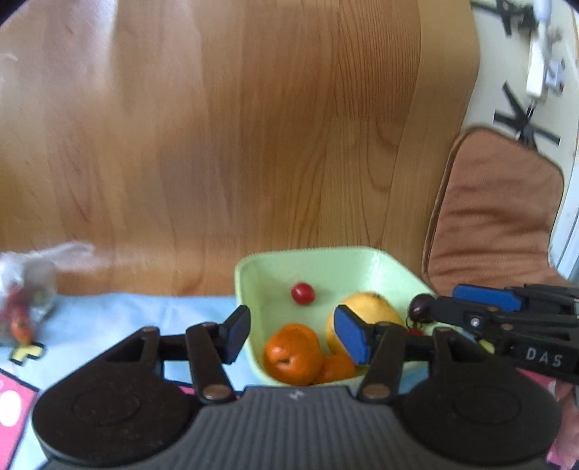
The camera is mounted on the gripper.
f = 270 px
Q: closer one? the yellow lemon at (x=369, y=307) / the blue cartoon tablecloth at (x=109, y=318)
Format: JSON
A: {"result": "yellow lemon"}
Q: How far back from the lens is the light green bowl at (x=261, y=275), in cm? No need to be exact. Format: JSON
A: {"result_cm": 28}
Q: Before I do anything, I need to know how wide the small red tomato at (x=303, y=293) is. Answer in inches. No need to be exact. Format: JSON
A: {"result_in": 1}
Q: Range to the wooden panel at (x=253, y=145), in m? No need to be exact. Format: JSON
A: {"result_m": 0.26}
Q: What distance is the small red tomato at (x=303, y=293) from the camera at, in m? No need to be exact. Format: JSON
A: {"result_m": 0.28}
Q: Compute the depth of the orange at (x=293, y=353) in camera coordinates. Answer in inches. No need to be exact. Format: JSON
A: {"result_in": 7}
